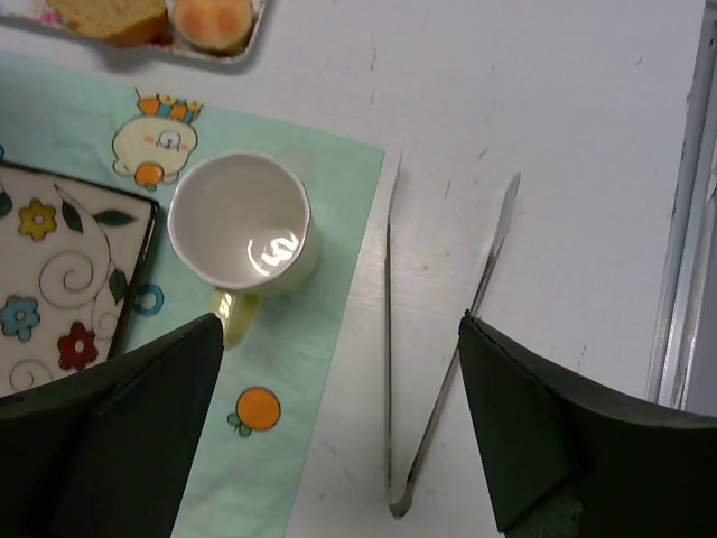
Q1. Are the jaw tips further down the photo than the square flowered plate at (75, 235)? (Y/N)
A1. Y.

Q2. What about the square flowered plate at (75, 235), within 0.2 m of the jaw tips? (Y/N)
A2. N

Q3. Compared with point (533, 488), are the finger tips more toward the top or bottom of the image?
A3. The finger tips are closer to the top edge than point (533, 488).

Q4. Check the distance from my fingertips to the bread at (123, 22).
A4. Something like 353 mm.

